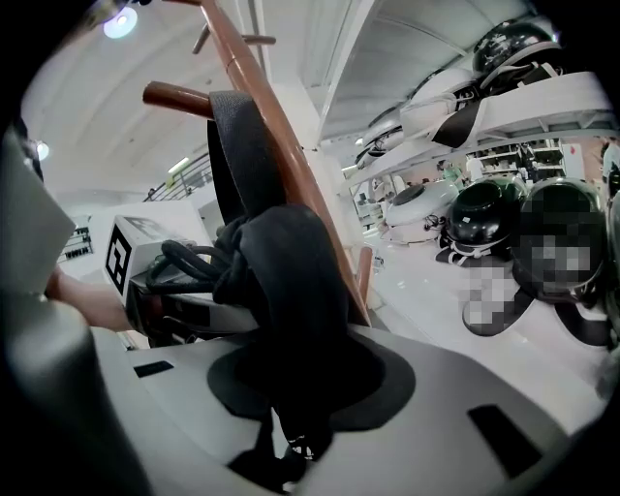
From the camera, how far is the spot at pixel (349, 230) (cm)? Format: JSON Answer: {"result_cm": 130.3}
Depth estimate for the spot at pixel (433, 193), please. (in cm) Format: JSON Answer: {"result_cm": 57.8}
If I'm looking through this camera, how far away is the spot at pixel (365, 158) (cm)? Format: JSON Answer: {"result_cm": 53.5}
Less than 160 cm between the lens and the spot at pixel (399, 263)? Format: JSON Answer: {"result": true}
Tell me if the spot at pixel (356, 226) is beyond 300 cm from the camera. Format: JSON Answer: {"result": false}
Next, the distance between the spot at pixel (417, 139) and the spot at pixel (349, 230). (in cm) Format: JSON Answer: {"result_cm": 105.5}
